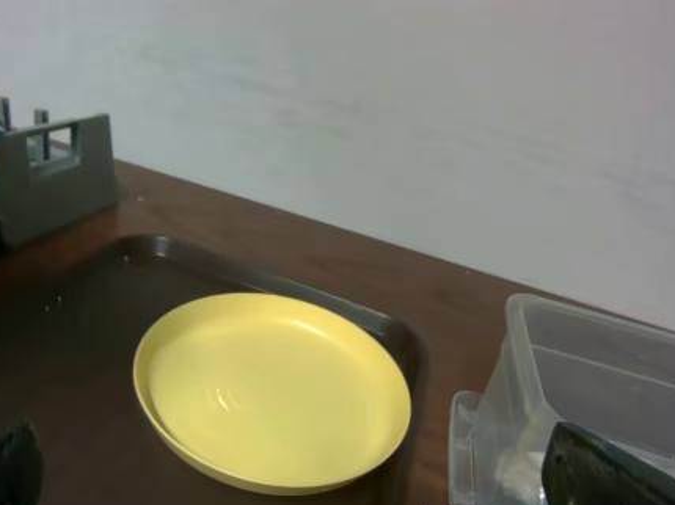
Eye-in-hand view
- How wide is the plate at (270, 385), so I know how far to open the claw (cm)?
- 18.0 cm
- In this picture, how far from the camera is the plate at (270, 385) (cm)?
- 35.6 cm
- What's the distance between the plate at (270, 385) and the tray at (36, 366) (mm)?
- 156 mm
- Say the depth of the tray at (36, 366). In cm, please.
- 33.4 cm
